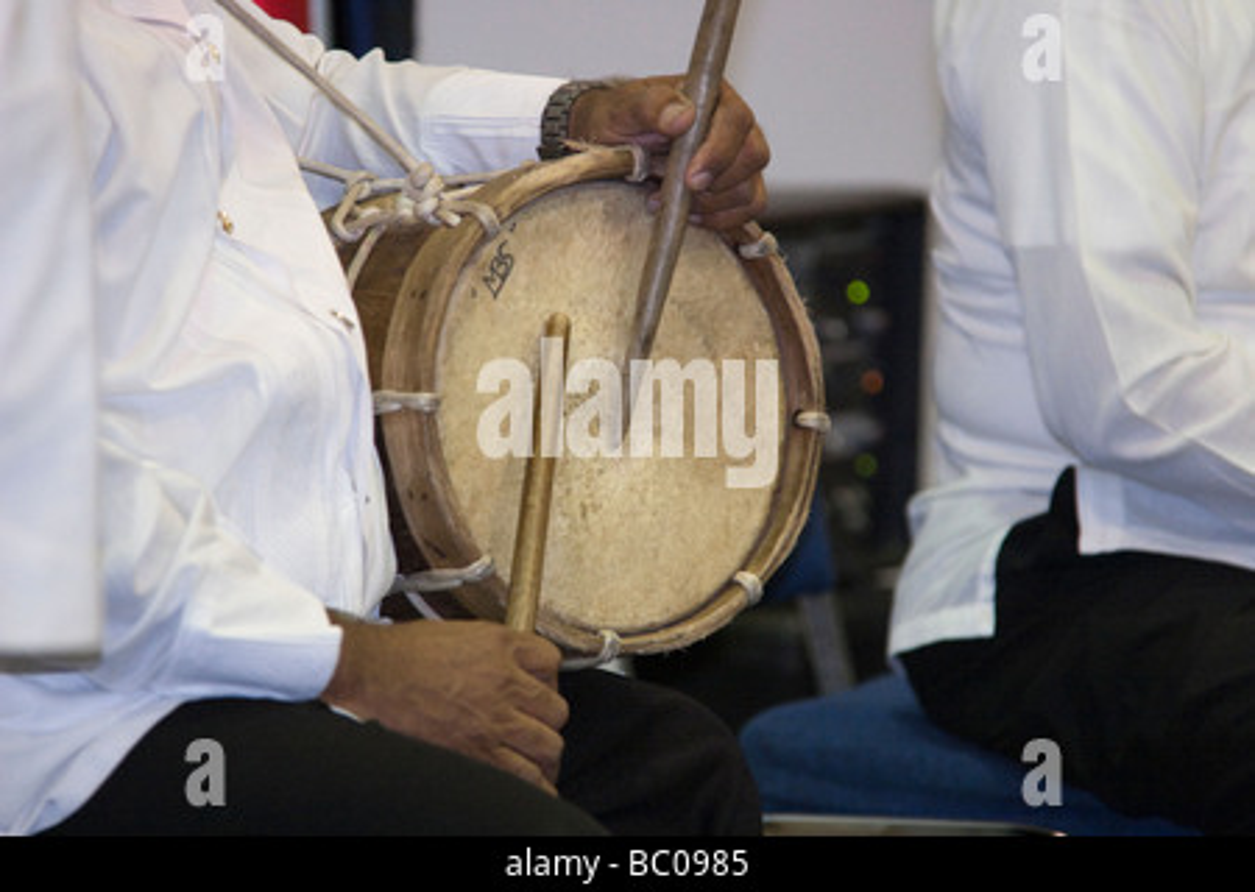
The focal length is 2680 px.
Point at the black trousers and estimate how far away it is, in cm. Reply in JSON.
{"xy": [436, 784], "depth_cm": 144.1}
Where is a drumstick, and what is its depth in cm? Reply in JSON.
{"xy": [539, 478], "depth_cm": 164.9}
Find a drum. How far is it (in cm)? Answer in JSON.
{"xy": [628, 441], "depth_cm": 174.8}
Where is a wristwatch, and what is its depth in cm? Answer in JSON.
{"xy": [561, 118], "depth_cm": 180.2}
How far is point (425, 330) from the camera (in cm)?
161.1
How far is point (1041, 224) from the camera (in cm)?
202.4
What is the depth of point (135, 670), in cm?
145.4
